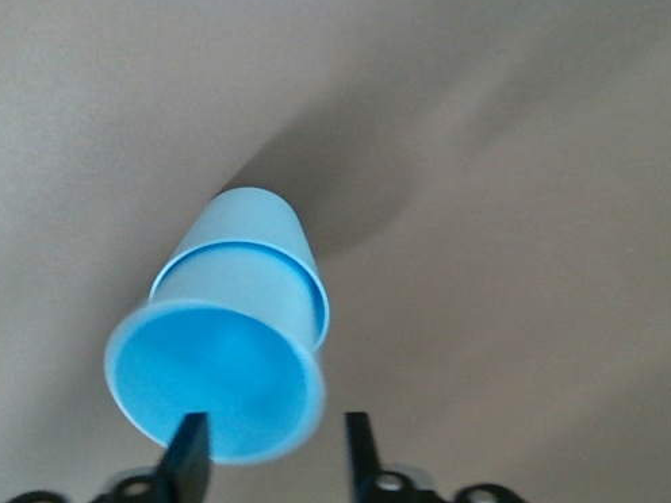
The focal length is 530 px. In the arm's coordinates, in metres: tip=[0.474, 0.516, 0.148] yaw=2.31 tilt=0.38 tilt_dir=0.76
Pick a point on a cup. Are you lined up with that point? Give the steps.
Cup: pixel (219, 325)
Where the gripper would land: (280, 372)
Offset right in the image ≈ -0.025 m
Offset up in the image ≈ 0.002 m
Image right, in the arm's axes = (cos(yaw), sin(yaw)) = (cos(2.31), sin(2.31)) = (-0.674, 0.739)
Image up, in the arm's axes = (-sin(yaw), cos(yaw)) = (-0.739, -0.674)
Move = offset right × image right + offset up × image up = -0.025 × (-0.674, 0.739) + 0.002 × (-0.739, -0.674) = (0.015, -0.020) m
New position = tip + move = (0.474, 0.516) + (0.015, -0.020) = (0.489, 0.496) m
Distance to move = √(0.015² + (-0.020)²) = 0.025 m
Lined up (within 0.02 m)? 0.025 ≥ 0.02, so no
